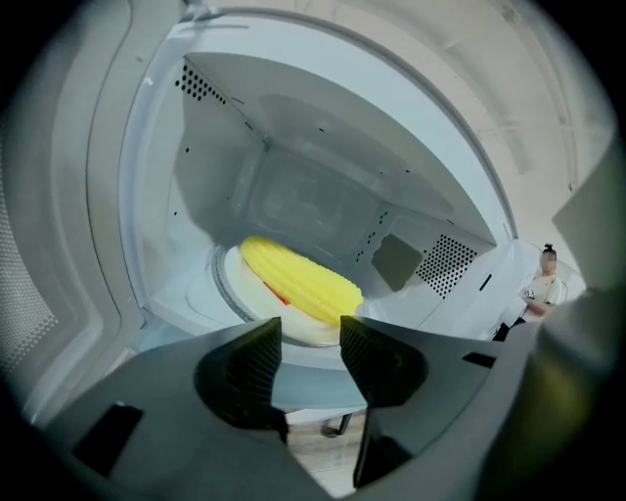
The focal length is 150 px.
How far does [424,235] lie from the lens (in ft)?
0.597

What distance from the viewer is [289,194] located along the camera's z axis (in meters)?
0.263

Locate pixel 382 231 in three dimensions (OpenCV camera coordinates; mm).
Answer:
(134, -33, 263)

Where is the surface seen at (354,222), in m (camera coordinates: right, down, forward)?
(0.085, -0.052, 0.289)

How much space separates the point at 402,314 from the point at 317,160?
267 mm

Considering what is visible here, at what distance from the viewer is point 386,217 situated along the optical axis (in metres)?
0.259

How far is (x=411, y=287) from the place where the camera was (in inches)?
6.96

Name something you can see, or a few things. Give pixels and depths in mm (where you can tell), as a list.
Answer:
- microwave (323, 128)
- white plate (236, 279): 136 mm
- corn (298, 283)

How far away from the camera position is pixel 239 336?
0.067 m

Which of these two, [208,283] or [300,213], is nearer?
[208,283]

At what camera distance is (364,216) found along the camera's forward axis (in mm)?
284

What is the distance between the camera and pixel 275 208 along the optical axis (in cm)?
27.2

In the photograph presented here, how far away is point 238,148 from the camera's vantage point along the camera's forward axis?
161mm

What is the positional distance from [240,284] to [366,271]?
0.220 meters

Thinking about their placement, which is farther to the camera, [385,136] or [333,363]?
[333,363]

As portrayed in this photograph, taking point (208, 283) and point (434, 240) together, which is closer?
point (208, 283)

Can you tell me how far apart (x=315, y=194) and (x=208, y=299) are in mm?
233

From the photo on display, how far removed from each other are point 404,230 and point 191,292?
0.290 meters
